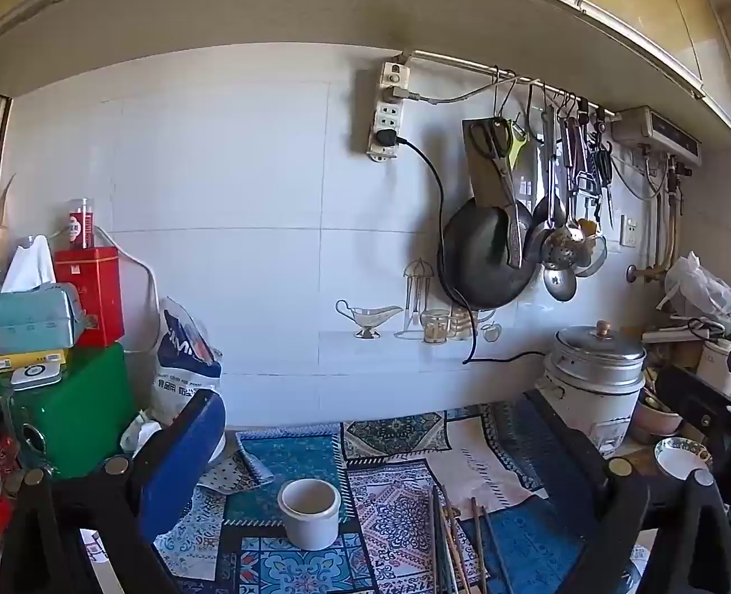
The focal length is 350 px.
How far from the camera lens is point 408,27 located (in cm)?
48.2

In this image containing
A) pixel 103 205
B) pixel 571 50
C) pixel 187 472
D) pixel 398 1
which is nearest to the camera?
pixel 187 472

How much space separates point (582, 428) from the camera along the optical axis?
1.914 ft

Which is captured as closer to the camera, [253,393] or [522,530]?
[522,530]

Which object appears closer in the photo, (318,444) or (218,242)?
(218,242)

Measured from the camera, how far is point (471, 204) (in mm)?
614

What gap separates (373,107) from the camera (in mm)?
607

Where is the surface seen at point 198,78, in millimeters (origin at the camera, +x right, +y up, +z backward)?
(-337, 438, -537)

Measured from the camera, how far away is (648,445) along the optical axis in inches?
23.69

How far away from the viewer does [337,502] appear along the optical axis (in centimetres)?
44.4

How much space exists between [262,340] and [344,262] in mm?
224

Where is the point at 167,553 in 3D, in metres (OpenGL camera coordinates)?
(-0.311, -0.402, -0.362)

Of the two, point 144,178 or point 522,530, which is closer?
point 522,530

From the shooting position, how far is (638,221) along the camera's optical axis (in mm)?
771

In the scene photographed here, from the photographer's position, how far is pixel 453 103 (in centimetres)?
62.8

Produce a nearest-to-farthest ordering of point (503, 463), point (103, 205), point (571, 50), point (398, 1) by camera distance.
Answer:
1. point (398, 1)
2. point (571, 50)
3. point (103, 205)
4. point (503, 463)

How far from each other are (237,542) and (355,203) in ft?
2.102

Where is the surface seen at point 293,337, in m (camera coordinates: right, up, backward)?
(-0.144, -0.081, -0.680)

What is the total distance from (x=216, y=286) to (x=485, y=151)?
577 millimetres

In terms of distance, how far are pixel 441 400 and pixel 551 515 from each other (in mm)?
371

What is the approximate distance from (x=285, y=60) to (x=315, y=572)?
896 millimetres

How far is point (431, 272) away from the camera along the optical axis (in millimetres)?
698

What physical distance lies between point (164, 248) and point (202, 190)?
0.138 metres
